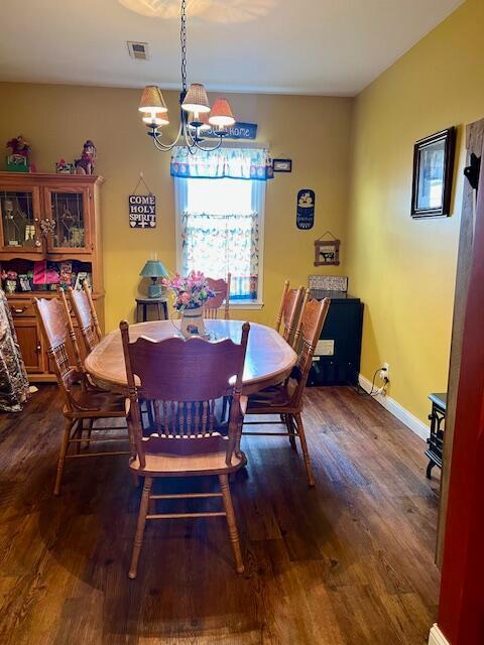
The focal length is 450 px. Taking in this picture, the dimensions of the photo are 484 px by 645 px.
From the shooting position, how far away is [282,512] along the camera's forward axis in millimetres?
2271

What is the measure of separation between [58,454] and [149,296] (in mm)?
1922

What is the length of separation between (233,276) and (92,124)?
1927 mm

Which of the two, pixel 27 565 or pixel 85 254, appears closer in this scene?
pixel 27 565

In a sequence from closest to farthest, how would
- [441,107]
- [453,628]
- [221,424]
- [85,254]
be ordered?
1. [453,628]
2. [221,424]
3. [441,107]
4. [85,254]

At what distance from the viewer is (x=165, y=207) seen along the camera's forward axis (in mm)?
4387

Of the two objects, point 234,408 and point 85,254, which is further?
point 85,254

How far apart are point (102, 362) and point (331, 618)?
1455 mm

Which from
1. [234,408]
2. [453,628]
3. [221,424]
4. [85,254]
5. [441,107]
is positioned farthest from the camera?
[85,254]

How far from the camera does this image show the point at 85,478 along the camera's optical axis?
8.43 ft

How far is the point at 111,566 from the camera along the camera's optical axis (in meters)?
1.88

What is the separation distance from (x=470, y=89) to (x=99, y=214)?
314 centimetres

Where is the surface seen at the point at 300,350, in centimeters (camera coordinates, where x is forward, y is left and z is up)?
(274, -36, -17)

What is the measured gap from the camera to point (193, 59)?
350 centimetres

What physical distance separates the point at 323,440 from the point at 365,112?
9.66ft

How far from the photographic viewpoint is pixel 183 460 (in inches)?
73.0

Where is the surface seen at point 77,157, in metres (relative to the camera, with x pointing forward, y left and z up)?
(4.24, 1.54, 1.54)

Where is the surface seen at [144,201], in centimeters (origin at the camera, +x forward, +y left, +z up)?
(435, 93, 116)

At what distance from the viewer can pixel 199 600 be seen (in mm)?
1719

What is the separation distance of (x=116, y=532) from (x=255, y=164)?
3.42m

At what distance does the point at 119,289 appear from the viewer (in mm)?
4461

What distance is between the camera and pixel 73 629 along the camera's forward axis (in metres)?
1.58
